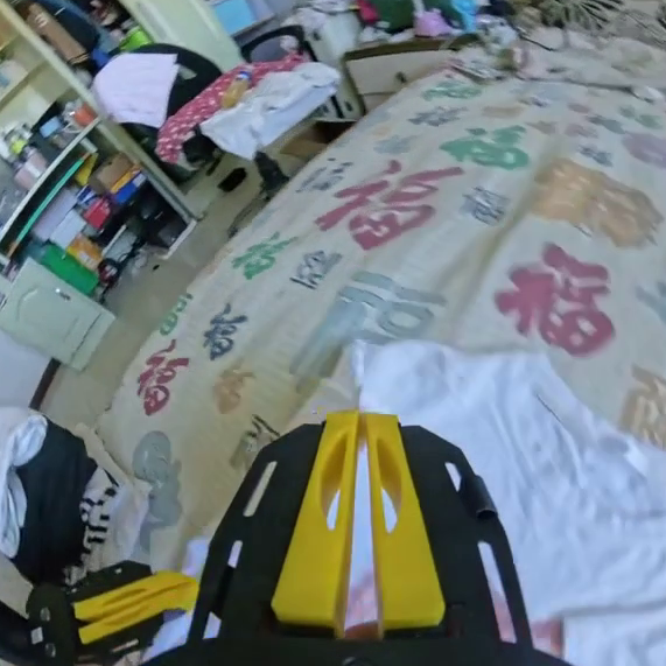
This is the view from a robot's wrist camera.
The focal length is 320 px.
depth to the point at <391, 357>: 13.1 inches.
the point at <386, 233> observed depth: 18.1 inches.
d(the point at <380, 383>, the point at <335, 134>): 68.1 inches.
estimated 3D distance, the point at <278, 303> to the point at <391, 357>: 8.0 inches.
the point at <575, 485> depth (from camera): 8.0 inches.
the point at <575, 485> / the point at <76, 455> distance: 21.3 inches.
